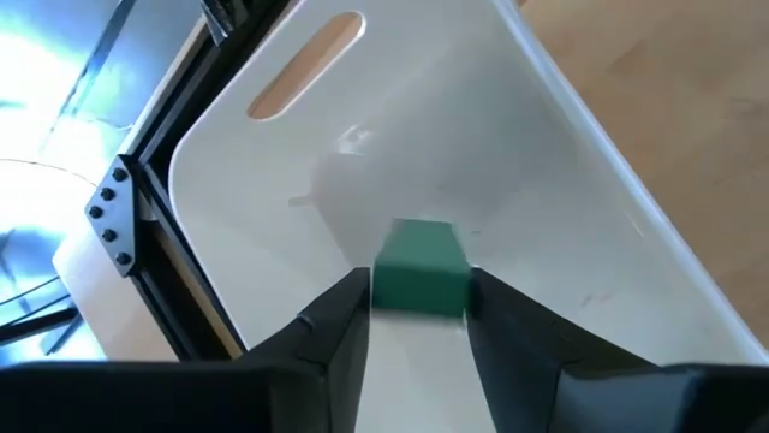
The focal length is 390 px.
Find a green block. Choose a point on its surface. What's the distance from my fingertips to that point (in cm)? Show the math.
Where the fingertips would meet: at (423, 288), depth ≈ 11.0 cm
Green block: at (421, 284), depth ≈ 9.8 cm
Forward = object depth - fingertip depth = 9.8 - 11.0 = -1.2 cm
Right of the fingertips ≈ -0.1 cm
Down from the fingertips ≈ -0.3 cm
Total distance = sqrt(forward^2 + right^2 + down^2) = sqrt((-1.2)^2 + (-0.1)^2 + (-0.3)^2) = 1.2 cm
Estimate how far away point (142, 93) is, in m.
0.27
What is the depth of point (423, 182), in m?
0.19
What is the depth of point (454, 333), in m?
0.19
